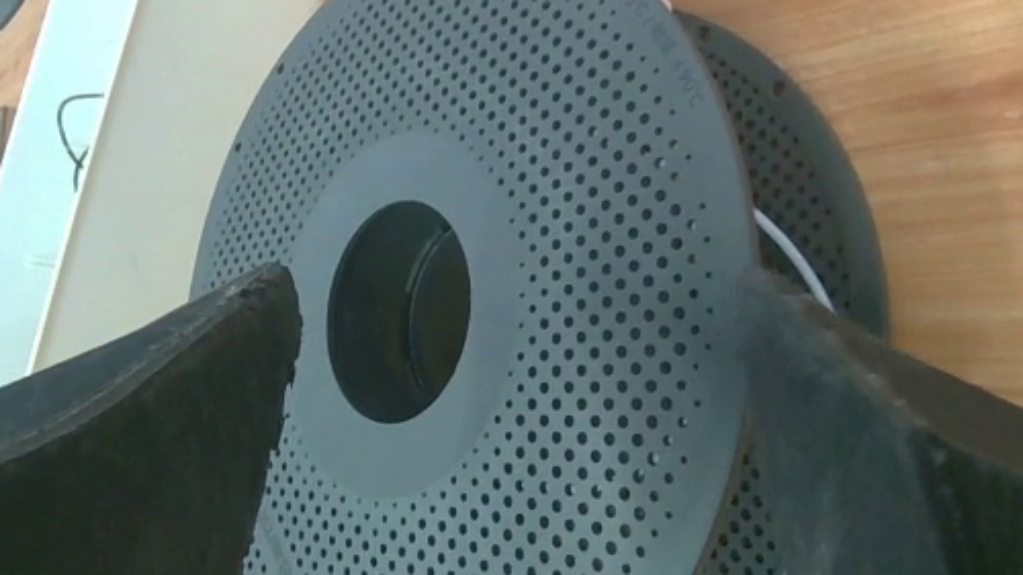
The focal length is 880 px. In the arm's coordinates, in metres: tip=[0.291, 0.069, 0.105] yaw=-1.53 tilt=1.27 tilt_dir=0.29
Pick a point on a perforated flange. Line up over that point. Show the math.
Perforated flange: at (490, 528)
Going straight down, the gripper lands at: (613, 307)
Offset right in the image ~ -0.034 m
Offset up in the image ~ -0.042 m
Image right, in the arm's axes = (cos(yaw), sin(yaw)) = (cos(-1.53), sin(-1.53)) = (0.041, -0.999)
Image up, in the arm's axes = (-sin(yaw), cos(yaw)) = (0.999, 0.041)
Move = offset right * image right + offset up * image up = -0.034 * (0.041, -0.999) + (-0.042) * (0.999, 0.041) = (-0.043, 0.032) m
Target = tip + move = (0.291, 0.069) + (-0.043, 0.032) = (0.248, 0.101) m
Length of the move = sqrt((-0.043)**2 + 0.032**2) = 0.054 m
Already lined up (within 0.02 m)? 0.054 >= 0.02, so no
